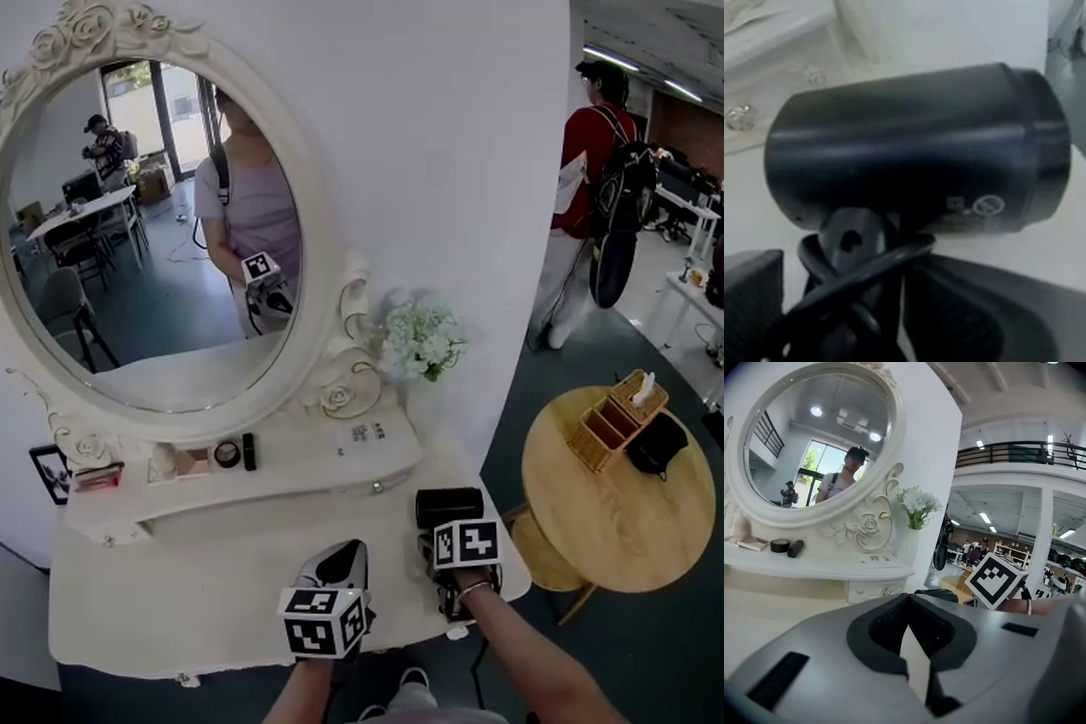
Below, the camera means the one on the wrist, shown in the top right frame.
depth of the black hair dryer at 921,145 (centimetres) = 9.1
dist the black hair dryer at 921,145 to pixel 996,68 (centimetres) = 4.4
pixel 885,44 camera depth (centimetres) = 23.0
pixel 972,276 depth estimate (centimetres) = 9.1
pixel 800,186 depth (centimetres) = 9.6
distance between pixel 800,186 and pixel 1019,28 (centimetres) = 38.5
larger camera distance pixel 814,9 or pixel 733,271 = pixel 814,9
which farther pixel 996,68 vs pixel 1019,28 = pixel 1019,28
